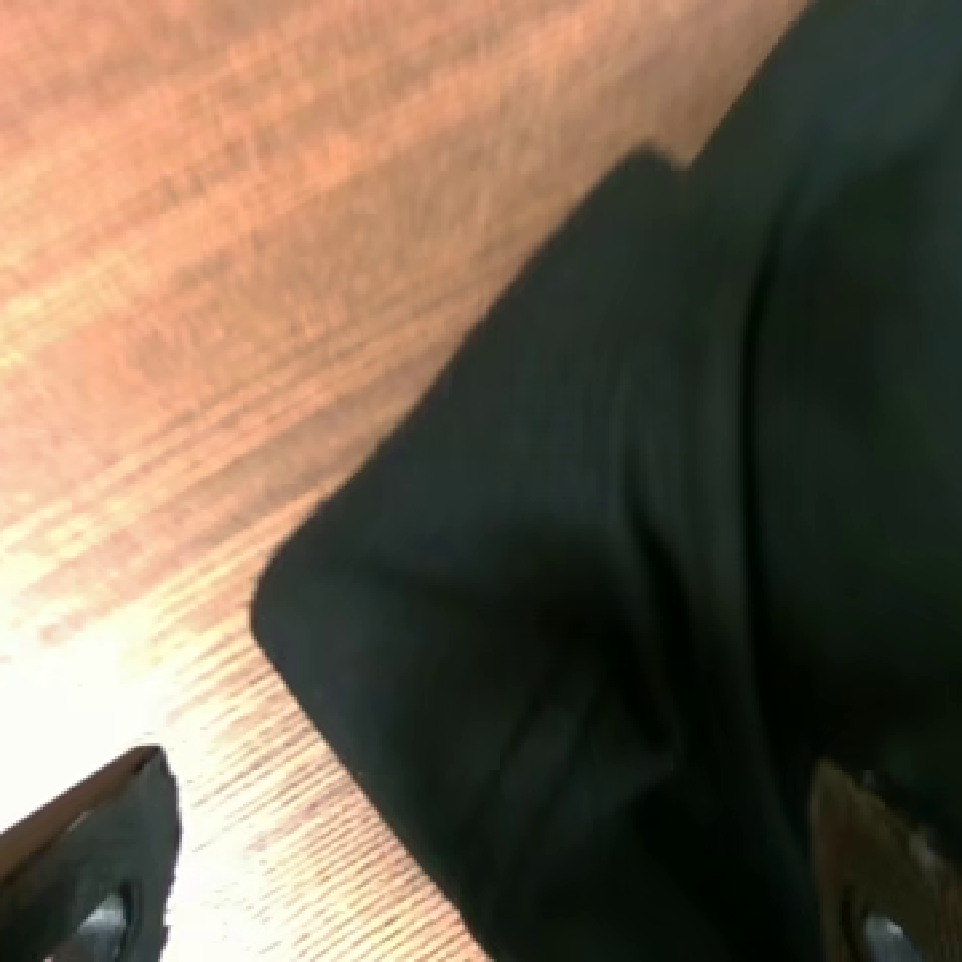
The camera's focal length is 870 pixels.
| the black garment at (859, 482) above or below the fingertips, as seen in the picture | above |
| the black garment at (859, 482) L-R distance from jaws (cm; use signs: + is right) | +7.3 |
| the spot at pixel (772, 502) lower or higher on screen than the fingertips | higher |
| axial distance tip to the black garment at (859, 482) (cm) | 8.7 |
